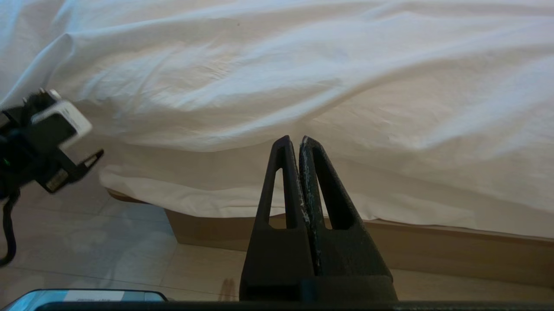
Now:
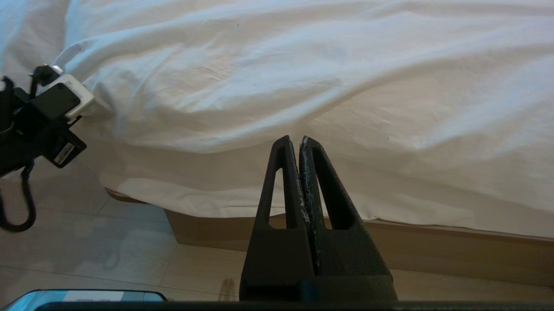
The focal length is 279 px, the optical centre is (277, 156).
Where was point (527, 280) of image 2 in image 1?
[528, 282]
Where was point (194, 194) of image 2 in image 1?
[194, 193]
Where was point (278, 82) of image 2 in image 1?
[278, 81]
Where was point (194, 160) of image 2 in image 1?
[194, 160]
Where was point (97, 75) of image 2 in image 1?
[95, 72]
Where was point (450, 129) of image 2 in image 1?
[451, 129]
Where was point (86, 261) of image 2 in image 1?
[86, 261]
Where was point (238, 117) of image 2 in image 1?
[238, 117]
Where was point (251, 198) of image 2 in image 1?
[251, 198]
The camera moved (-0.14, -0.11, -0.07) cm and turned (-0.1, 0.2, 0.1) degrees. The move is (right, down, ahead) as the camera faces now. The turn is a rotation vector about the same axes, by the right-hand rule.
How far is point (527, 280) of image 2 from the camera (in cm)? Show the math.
Match in image 1: (528, 282)
Lens distortion: small
Corrected for the turn = (528, 282) rotated by (0.1, -0.2, -0.1) degrees = (526, 281)
Parallax in x = 526 - 527 = -1 px, too small to triangulate
Depth by eye ≈ 69.2 cm
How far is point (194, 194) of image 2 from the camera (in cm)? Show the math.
Match in image 1: (194, 193)
Lens distortion: small
Corrected for the turn = (194, 193) rotated by (0.1, -0.2, -0.1) degrees = (193, 193)
Parallax in x = 193 - 194 = -1 px, too small to triangulate
Depth by eye ≈ 53.5 cm
